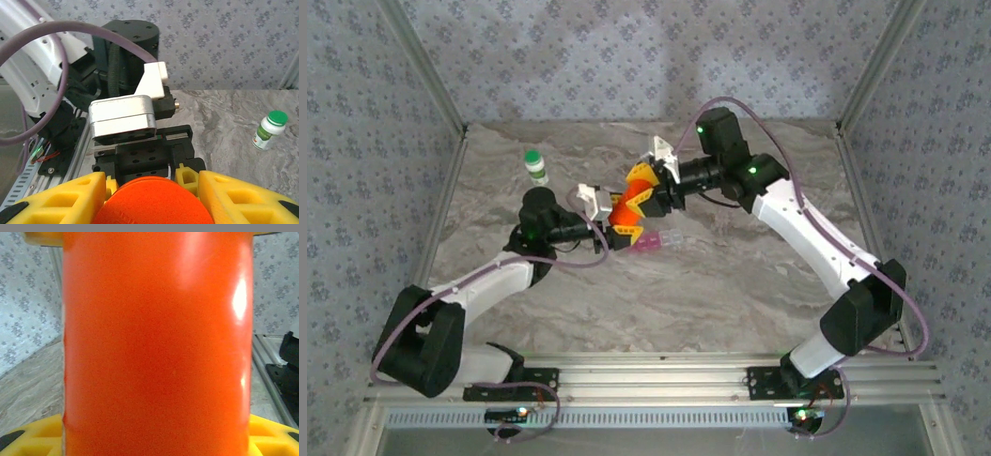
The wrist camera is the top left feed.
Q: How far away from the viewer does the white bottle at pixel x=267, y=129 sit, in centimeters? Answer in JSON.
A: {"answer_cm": 43.6}
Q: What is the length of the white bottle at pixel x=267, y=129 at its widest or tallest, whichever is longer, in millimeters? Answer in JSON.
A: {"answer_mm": 113}
